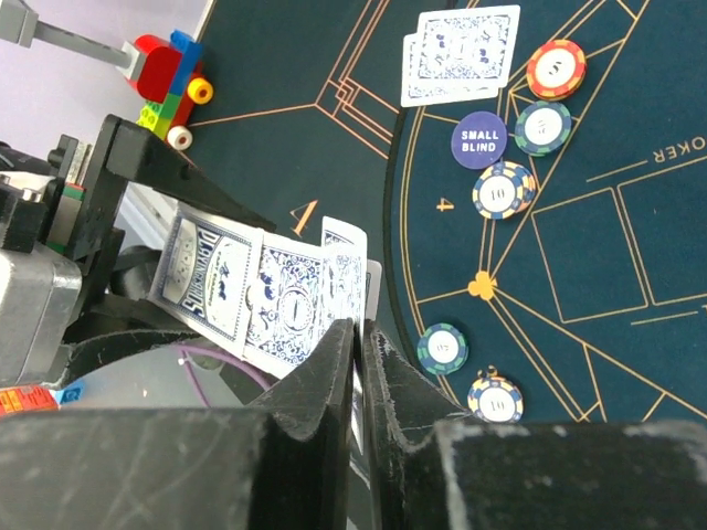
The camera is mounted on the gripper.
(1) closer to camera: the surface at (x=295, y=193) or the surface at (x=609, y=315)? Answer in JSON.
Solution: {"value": "surface at (x=609, y=315)"}
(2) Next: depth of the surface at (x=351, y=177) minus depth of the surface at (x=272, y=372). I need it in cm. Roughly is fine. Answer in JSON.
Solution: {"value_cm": 24}
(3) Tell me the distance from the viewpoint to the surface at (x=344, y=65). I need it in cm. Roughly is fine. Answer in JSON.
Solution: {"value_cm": 48}
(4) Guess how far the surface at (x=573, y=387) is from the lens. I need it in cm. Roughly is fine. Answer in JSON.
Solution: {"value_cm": 36}
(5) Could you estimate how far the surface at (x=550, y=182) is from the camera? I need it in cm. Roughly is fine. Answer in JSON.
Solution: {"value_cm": 37}
